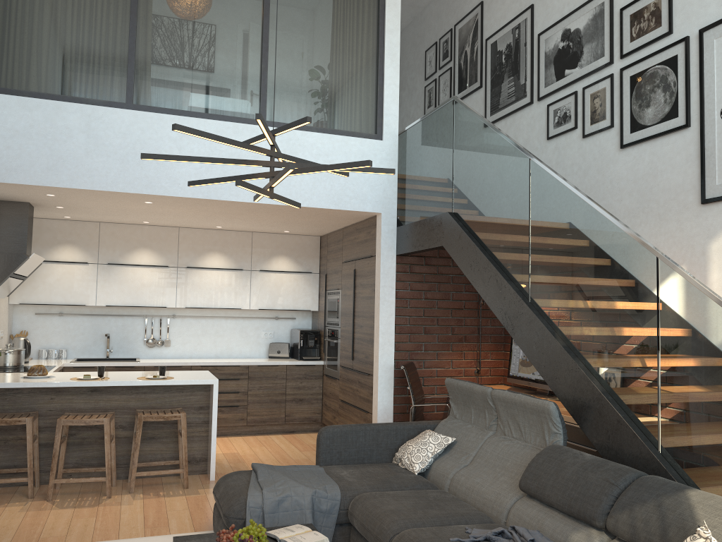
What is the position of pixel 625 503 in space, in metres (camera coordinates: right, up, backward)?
(1.13, -0.99, -2.68)

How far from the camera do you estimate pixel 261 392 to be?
7.30 metres

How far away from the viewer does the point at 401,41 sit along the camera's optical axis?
30.3ft

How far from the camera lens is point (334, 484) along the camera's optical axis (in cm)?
375

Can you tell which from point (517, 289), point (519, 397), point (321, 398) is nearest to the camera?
point (519, 397)

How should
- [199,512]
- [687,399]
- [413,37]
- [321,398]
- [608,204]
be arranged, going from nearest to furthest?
[687,399]
[199,512]
[608,204]
[321,398]
[413,37]

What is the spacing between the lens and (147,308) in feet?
24.5

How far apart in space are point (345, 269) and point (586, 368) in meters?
3.80

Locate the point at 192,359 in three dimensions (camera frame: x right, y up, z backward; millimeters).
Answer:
(-1982, -1043, -7370)

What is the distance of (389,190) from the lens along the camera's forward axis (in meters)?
6.00

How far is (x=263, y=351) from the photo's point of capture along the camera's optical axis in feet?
25.9

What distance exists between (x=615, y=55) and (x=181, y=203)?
12.8 ft

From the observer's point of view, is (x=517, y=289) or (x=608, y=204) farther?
(x=608, y=204)

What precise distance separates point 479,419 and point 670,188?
2.12 m

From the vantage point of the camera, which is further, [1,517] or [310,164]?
[1,517]

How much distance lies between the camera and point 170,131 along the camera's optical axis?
17.5ft

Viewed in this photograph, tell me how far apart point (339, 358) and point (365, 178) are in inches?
84.6

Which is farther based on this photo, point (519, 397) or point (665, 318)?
point (519, 397)

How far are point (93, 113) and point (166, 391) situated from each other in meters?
2.41

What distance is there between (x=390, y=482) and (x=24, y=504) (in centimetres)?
276

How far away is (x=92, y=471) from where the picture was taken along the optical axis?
5.02 meters

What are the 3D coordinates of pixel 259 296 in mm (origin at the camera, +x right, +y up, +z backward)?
(-1232, -305, -7614)

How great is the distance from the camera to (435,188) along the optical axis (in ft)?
17.6
